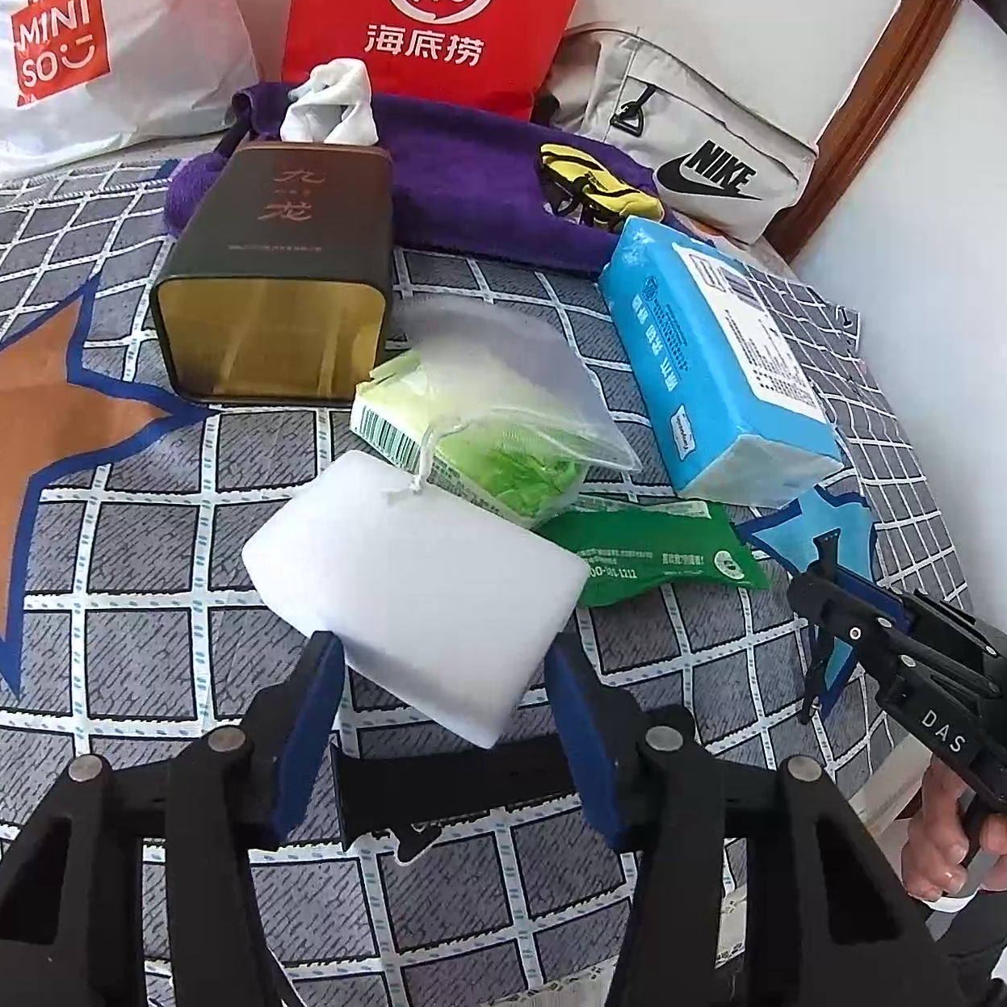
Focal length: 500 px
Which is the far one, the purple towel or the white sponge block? the purple towel
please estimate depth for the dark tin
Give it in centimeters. 13 centimetres
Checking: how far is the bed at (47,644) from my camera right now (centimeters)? 12 centimetres
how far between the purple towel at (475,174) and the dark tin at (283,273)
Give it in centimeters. 27 centimetres
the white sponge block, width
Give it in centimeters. 5 centimetres
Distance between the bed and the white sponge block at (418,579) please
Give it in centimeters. 12 centimetres
